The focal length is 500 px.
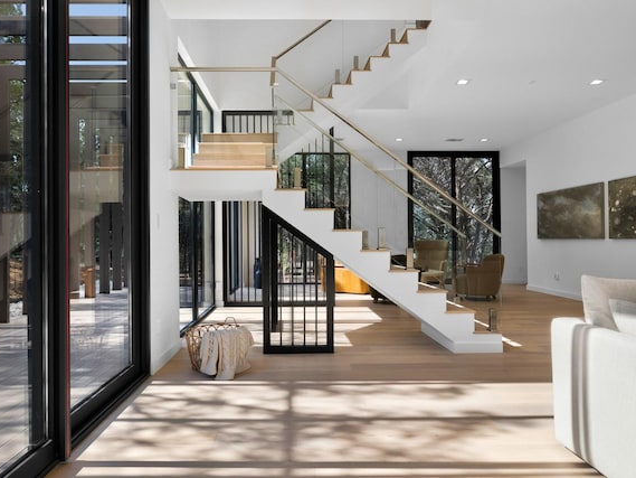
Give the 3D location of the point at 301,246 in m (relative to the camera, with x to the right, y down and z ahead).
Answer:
(-0.19, 0.09, 5.51)

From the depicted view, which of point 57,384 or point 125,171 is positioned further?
point 125,171

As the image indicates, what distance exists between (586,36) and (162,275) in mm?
5085

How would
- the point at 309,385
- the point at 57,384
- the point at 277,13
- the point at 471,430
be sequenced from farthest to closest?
1. the point at 277,13
2. the point at 309,385
3. the point at 471,430
4. the point at 57,384

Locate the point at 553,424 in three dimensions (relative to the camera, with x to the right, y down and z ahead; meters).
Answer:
(1.48, 1.16, 3.13)

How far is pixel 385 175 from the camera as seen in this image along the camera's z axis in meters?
5.89

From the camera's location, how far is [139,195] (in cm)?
426

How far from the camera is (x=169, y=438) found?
2956 millimetres

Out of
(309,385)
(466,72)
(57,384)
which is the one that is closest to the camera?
(57,384)

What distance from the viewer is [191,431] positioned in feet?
10.0

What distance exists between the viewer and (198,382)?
13.6ft

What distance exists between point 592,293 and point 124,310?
3.27 metres

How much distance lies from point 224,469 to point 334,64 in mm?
6581

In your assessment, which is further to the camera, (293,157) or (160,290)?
(293,157)

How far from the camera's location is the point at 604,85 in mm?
7095

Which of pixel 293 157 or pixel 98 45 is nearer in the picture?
pixel 98 45

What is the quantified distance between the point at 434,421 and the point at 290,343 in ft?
7.88

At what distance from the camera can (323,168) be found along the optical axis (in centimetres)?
583

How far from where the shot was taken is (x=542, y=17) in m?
4.95

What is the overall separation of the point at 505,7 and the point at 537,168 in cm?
635

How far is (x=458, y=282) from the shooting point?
5.59 m

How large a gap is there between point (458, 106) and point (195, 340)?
5867mm

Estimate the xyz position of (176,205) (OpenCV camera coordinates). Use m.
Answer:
(-1.51, -0.36, 5.28)
